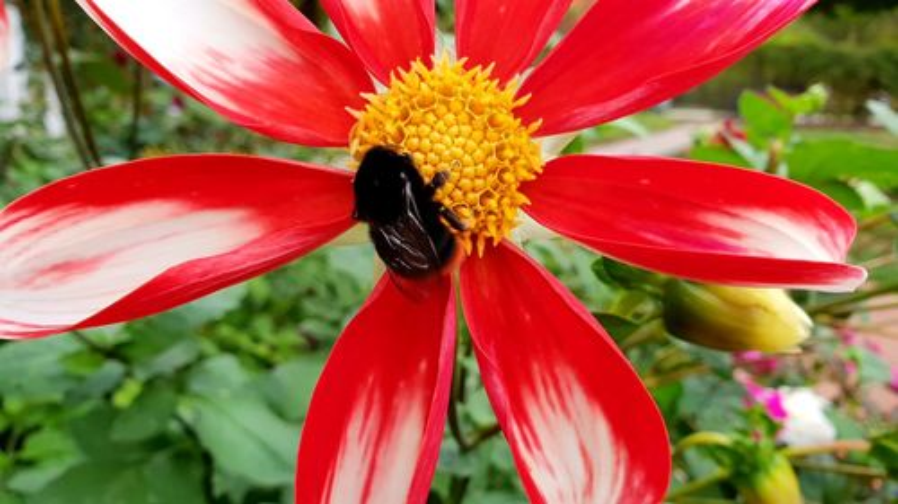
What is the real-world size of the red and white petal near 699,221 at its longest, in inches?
About 1.8in
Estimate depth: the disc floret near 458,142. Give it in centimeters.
About 19.5cm
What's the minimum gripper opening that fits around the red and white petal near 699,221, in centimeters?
About 1.5cm
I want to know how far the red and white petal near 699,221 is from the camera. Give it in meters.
About 0.187m
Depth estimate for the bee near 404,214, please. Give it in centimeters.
About 18.8cm
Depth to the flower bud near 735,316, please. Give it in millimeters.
About 204mm
